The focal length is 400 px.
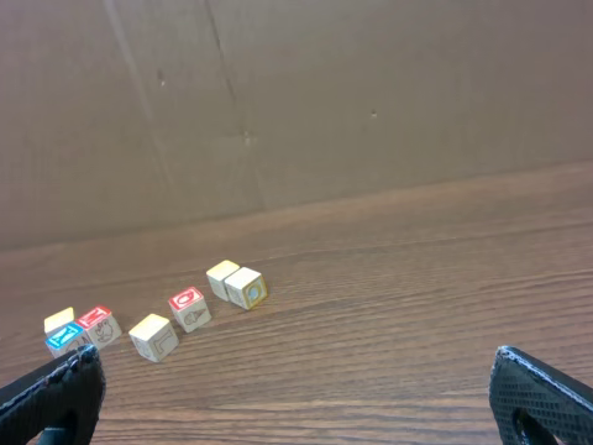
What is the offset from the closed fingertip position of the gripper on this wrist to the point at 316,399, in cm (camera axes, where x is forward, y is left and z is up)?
(21.3, -1.6, -10.2)

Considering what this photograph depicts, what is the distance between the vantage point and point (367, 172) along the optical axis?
2.005ft

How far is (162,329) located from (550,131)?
559mm

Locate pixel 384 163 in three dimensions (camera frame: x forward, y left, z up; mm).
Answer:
(602, -133, 88)

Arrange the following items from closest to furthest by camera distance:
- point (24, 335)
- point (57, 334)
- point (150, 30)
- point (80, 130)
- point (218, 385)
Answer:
point (218, 385) → point (57, 334) → point (24, 335) → point (150, 30) → point (80, 130)

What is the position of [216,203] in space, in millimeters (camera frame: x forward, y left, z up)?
(665, 132, 32)

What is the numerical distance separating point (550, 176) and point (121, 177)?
0.652 meters

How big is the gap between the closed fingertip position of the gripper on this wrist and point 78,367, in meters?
0.047

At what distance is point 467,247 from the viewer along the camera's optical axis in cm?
44.0

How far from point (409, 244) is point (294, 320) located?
0.561ft

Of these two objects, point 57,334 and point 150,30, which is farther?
point 150,30

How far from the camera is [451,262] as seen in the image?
1.391ft

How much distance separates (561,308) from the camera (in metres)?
0.335

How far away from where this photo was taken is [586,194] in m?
0.485

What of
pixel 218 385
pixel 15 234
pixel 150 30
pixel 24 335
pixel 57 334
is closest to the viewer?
pixel 218 385

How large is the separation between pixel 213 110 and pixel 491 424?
1.689 feet

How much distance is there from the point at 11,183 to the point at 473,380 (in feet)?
2.564

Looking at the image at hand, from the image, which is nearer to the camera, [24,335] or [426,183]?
[24,335]

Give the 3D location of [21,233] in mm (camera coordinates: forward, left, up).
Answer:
(755, 524, -20)

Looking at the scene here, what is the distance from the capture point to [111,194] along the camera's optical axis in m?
0.685

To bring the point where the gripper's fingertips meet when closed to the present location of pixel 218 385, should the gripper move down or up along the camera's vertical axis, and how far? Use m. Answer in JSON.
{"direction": "down", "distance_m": 0.106}

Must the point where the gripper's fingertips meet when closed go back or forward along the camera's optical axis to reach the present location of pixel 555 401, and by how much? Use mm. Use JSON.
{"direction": "back", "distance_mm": 23}

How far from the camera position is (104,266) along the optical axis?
1.982 feet

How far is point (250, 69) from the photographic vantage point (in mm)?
563

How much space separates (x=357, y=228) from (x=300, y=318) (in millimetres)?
181

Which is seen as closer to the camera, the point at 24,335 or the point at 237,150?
the point at 24,335

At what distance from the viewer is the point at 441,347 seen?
0.325m
